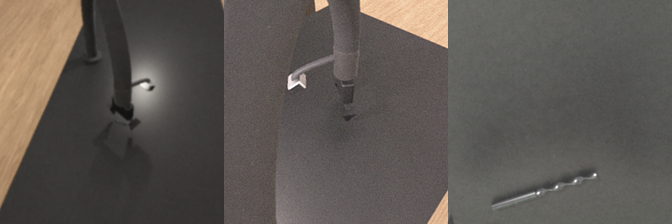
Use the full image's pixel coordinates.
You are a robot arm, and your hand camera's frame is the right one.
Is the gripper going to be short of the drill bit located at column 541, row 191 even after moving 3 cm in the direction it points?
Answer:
nope
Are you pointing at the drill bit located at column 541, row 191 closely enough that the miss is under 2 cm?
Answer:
yep
